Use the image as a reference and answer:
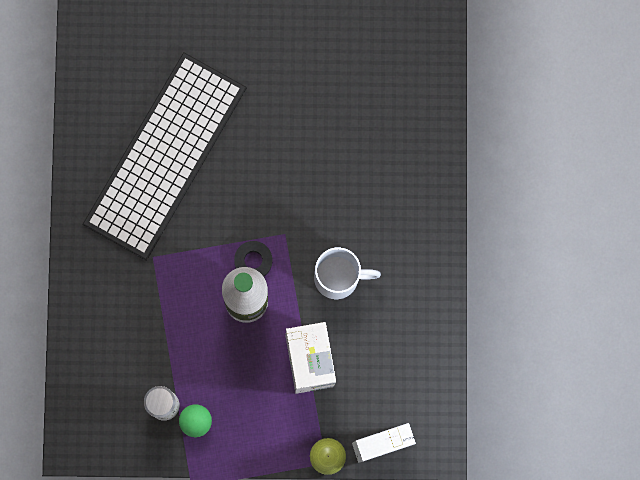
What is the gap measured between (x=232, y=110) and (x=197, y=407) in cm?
53.3

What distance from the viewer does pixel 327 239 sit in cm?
319.4

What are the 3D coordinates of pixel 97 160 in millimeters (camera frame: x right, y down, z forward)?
(-396, -141, 3204)

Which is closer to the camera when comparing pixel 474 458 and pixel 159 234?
pixel 159 234

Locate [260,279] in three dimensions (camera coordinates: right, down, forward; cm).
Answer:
(-9.8, 6.5, 297.6)

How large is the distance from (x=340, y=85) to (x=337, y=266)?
328 mm

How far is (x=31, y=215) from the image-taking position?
3948 millimetres

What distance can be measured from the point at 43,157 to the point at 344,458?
1219 millimetres

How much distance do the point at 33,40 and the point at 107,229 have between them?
970 millimetres

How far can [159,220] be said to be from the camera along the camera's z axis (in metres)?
3.174

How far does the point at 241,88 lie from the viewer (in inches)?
126.51

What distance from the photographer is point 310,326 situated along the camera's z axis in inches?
118.58

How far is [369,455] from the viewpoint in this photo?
298.3 centimetres

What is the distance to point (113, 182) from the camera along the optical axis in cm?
318.2

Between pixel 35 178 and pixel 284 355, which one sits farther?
pixel 35 178

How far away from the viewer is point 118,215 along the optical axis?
3174 mm

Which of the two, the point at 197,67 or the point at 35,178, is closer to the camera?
the point at 197,67

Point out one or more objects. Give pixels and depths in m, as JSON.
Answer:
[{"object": "mug", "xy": [340, 273], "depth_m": 3.182}]
